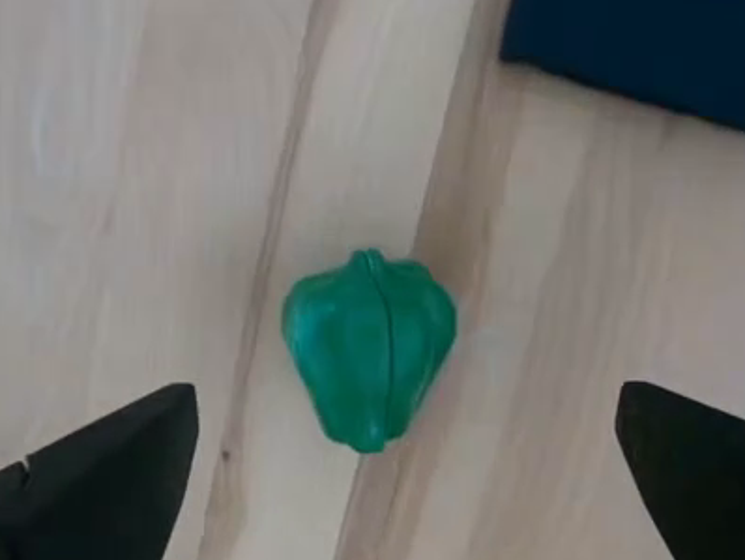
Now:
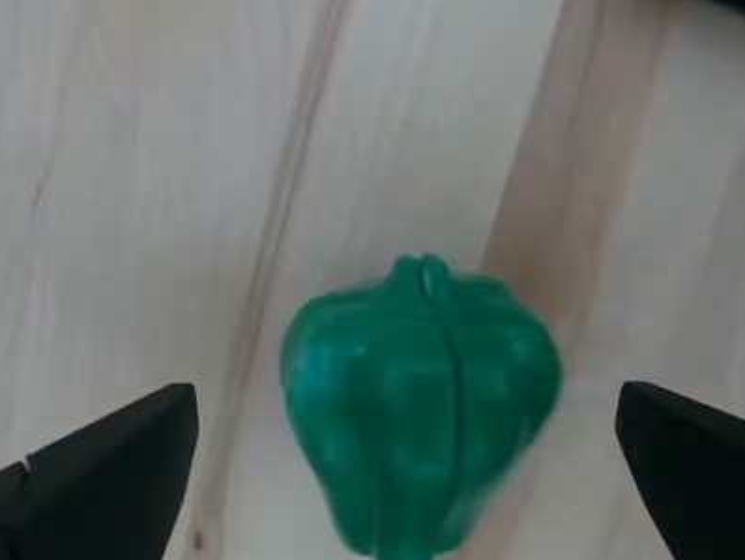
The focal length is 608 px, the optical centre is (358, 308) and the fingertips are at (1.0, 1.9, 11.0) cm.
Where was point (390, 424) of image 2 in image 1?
[351, 354]
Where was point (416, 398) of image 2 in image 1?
[365, 337]
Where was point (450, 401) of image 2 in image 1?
[386, 338]
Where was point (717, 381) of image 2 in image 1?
[575, 328]
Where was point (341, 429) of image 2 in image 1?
[322, 359]
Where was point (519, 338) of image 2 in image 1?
[428, 296]
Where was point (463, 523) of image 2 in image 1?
[404, 414]
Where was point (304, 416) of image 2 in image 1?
[299, 351]
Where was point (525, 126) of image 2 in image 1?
[435, 159]
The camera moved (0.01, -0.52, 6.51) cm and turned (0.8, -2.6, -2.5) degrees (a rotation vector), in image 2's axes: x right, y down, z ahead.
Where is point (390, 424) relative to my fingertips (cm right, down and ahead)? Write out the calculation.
Same point in image 1: (351, 354)
Lens distortion: small
With the camera's turn undone = (351, 354) rotated by (-0.8, 2.6, 2.5) degrees = (376, 363)
Disparity in y = 363 − 424 = -61 px
Pixels from centre = 363 − 308 = 55 px
Depth = (focal length × move down − pixels from centre × move ahead) ÷ disparity = (608 × (-0.52) − 55 × 6.51) ÷ (-61) = (-316.16 − 358.05) ÷ (-61) = -674.21 ÷ (-61) = 11.1 cm
Right of the camera = (x − centre x) × depth ÷ focal length = (390 − 358) × 11.1 ÷ 608 = 0.6 cm
Down from the camera = (y − centre y) × depth ÷ focal length = (424 − 308) × 11.1 ÷ 608 = 2.1 cm
From the fingertips = (right, down, depth) − fingertips = (0.6, 2.1, 11.1) − (1.0, 1.9, 11.0) = (-0.4, 0.2, 0.1) cm
Is that point where the fingertips would close? yes
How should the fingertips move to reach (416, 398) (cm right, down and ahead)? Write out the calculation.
Same point in image 1: (365, 337)
Lens distortion: small
With the camera's turn undone = (365, 337) rotated by (-0.8, 2.6, 2.5) degrees = (391, 346)
Disparity in y = 346 − 398 = -52 px
Pixels from centre = 346 − 308 = 38 px
Depth = (focal length × move down − pixels from centre × move ahead) ÷ disparity = (608 × (-0.52) − 38 × 6.51) ÷ (-52) = (-316.16 − 247.38) ÷ (-52) = -563.54 ÷ (-52) = 10.8 cm
Right of the camera = (x − centre x) × depth ÷ focal length = (416 − 358) × 10.8 ÷ 608 = 1.0 cm
Down from the camera = (y − centre y) × depth ÷ focal length = (398 − 308) × 10.8 ÷ 608 = 1.6 cm
From the fingertips = (right, down, depth) − fingertips = (1.0, 1.6, 10.8) − (1.0, 1.9, 11.0) = (0.0, -0.3, -0.2) cm
Is that point where the fingertips would close? yes
